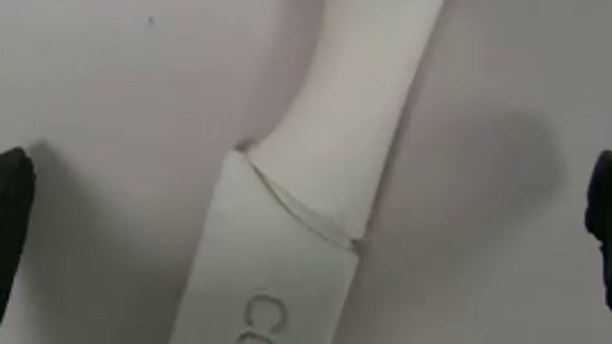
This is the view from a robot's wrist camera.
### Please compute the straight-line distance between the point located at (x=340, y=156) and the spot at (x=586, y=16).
approximately 0.049 m

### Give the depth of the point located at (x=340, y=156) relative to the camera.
approximately 0.113 m

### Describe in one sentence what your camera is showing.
A long, slim item with letters marked on its wider lower part and a curved, narrower upper part lies on a plain surface, with the tips of my gripper at the left and right edges.

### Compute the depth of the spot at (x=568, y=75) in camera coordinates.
approximately 0.127 m

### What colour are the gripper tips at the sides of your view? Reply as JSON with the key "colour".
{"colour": "black"}

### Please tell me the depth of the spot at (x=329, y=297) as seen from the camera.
approximately 0.118 m

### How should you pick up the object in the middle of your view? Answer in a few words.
Grip gently across its narrow width.

